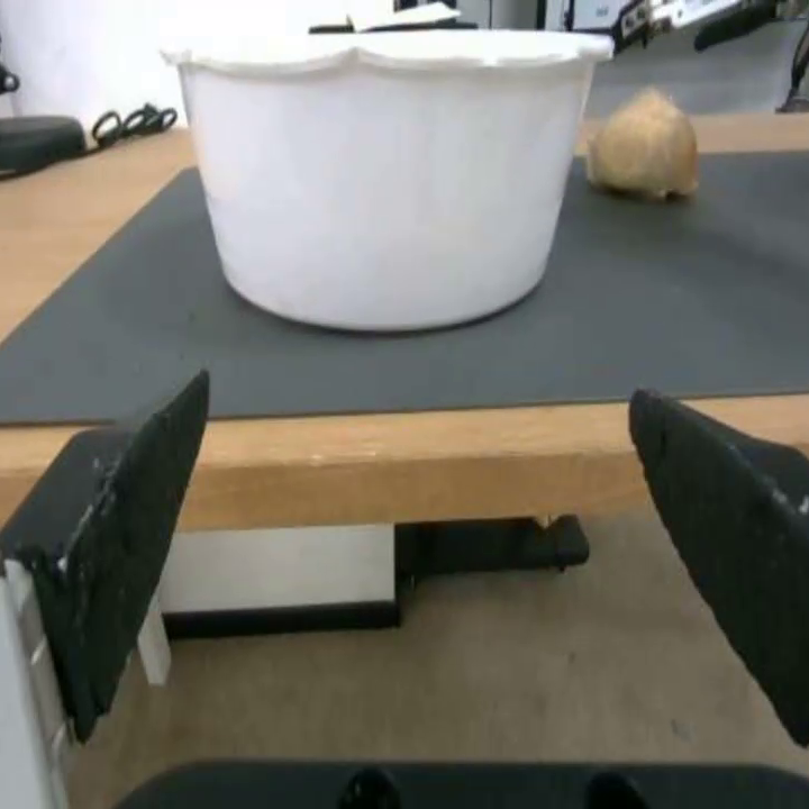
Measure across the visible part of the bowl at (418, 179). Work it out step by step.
True size ≈ 17.3 cm
Endpoints: (199, 171), (565, 185)
Size in the image = √((565 − 199)² + (185 − 171)²) = 366 px
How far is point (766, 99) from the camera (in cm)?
286.5
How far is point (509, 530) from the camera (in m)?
1.243
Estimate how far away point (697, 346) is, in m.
0.244
